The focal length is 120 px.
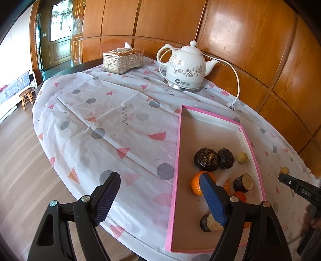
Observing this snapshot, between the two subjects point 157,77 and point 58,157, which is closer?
point 58,157

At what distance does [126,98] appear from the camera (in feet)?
1.072

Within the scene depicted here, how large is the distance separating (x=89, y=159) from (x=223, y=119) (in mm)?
327

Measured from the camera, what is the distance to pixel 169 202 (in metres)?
0.166

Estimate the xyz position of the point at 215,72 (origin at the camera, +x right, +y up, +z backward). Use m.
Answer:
(0.245, 0.297, -0.446)

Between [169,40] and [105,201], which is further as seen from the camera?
[169,40]

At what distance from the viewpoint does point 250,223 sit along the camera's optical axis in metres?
0.120

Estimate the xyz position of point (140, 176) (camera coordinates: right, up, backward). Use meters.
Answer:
(-0.029, -0.057, -0.185)

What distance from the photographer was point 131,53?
0.426 metres

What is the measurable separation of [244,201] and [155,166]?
0.171 m

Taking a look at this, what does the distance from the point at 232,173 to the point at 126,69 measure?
537mm

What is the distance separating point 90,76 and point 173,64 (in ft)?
1.104

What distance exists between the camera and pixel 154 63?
1.837 ft

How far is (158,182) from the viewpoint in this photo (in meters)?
0.184

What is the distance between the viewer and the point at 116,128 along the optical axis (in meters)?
0.244

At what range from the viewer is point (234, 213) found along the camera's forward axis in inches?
2.13

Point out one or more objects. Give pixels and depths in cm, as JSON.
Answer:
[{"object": "white electric kettle", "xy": [187, 68], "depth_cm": 35.8}, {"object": "small yellow ball", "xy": [242, 157], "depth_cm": 22.6}, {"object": "patterned tablecloth", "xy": [104, 120], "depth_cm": 25.4}, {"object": "pink-rimmed tray", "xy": [177, 160], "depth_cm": 18.7}, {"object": "silver tissue box", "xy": [123, 60], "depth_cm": 41.4}]

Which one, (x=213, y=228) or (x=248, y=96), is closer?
(x=213, y=228)
